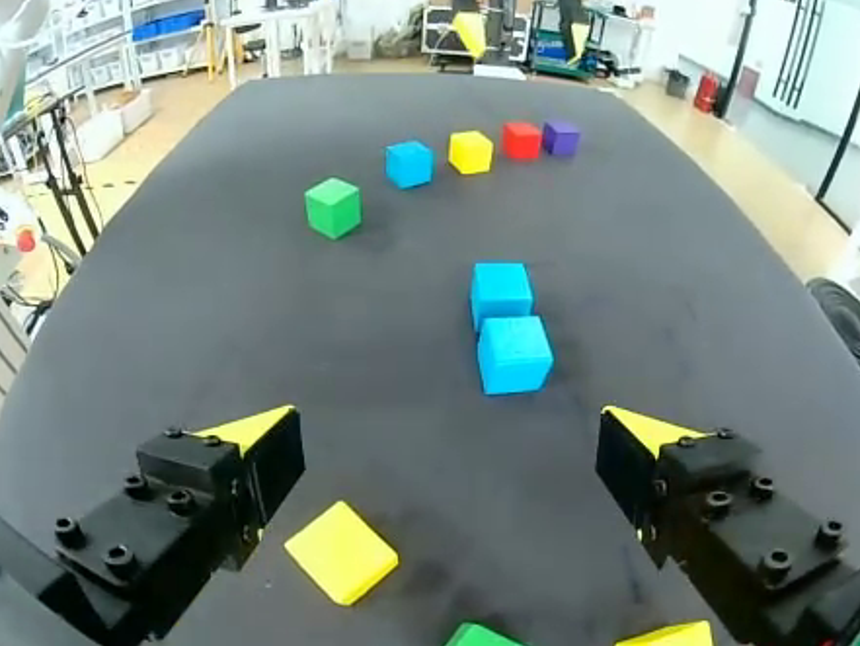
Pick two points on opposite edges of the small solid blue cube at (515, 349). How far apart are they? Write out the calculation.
Physical size ≈ 3.9 cm
Opposite edges: (513, 319), (518, 393)
Size in pixels = √((518 - 513)² + (393 - 319)²) = 74 px
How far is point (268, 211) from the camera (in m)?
0.31
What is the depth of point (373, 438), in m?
0.18
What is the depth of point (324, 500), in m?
0.16
